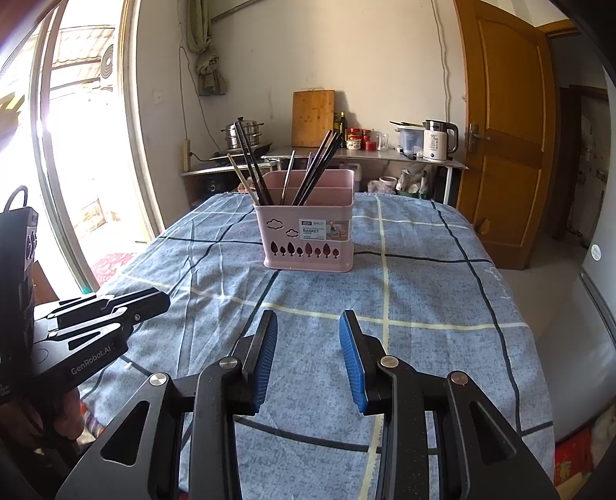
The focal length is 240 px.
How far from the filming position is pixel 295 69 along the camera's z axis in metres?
1.317

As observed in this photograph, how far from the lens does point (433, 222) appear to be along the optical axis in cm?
49.4

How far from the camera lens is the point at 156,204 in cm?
130.8

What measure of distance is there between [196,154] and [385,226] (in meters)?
1.608

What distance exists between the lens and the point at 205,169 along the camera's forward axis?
139.2cm

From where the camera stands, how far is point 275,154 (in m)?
1.334

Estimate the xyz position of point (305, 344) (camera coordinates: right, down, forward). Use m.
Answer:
(-0.001, 0.097, 0.257)

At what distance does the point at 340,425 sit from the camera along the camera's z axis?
172mm

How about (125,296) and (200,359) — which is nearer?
(125,296)

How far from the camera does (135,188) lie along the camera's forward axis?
120.7cm

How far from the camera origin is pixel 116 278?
0.382 m

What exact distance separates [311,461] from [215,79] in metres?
2.139

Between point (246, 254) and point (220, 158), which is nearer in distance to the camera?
point (246, 254)

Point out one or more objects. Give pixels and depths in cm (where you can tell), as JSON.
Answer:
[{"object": "glass door", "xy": [77, 153]}, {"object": "kettle", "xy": [437, 140], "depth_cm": 100.1}]

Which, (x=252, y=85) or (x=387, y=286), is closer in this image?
(x=387, y=286)

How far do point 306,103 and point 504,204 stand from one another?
1.525 meters

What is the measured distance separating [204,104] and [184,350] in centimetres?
190.1

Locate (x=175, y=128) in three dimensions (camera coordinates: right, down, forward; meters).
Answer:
(-0.899, -0.891, 1.266)
